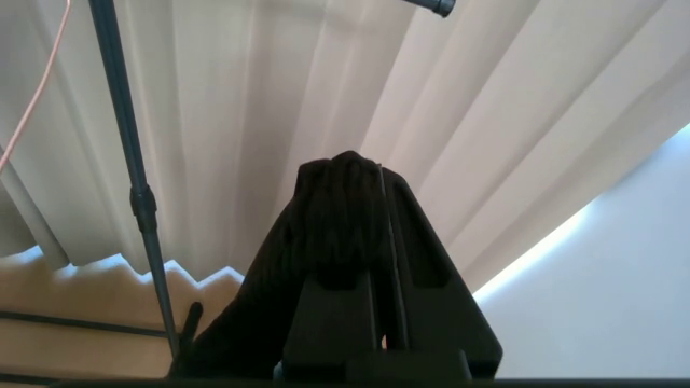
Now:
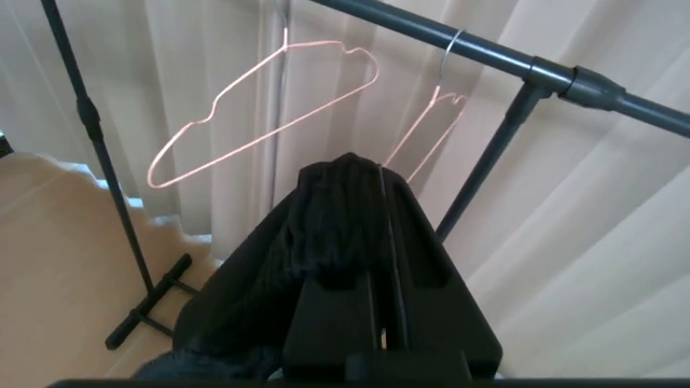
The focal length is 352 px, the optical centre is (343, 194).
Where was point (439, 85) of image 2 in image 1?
out of view
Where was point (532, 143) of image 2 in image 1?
[269, 38]
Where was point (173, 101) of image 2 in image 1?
out of view
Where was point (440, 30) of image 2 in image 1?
out of view
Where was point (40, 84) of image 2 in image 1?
out of view
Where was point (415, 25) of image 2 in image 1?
out of view
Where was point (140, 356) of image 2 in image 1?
out of view
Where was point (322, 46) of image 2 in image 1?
out of view
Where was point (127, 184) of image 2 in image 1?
out of view
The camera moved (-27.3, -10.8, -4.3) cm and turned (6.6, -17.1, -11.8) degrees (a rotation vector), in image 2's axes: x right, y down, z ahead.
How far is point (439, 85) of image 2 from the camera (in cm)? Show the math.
Same point in image 1: out of view, so can't triangulate
Estimated depth ≈ 70.7 cm
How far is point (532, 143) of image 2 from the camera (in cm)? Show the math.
Same point in image 1: (269, 38)
Lens distortion: small
Corrected for the turn = (269, 38) rotated by (-6.6, 17.1, 11.8) degrees = (403, 84)
Shift in x = 403 − 532 = -129 px
Pixels from centre = 403 − 343 = 60 px
Depth = (focal length × move right − pixels from centre × move ahead) / shift = (352 × (-27.3) − 60 × (-4.3)) / (-129) = (-9609.6 − (-258)) / (-129) = -9351.6 / (-129) = 72.5 cm
